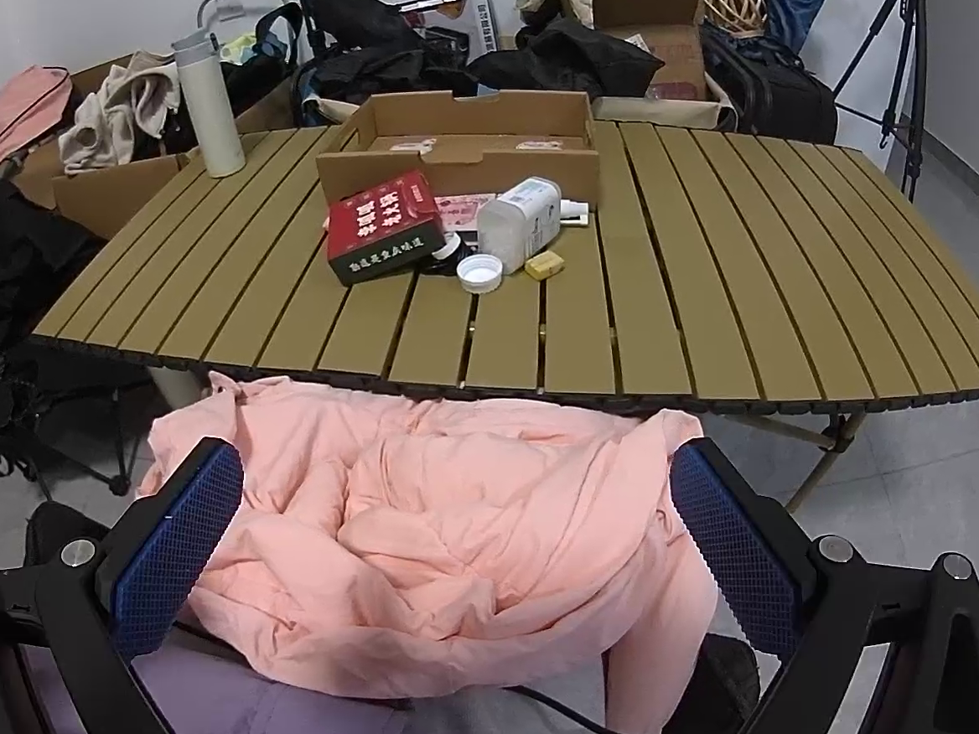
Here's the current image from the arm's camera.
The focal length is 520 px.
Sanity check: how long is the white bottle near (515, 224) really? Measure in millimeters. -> 93
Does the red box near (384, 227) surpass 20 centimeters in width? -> No
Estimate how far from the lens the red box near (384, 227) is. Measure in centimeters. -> 46.5
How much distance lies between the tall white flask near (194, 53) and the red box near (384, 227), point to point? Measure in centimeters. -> 40.6
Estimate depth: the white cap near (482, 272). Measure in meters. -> 0.453
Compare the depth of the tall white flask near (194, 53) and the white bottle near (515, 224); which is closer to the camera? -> white bottle
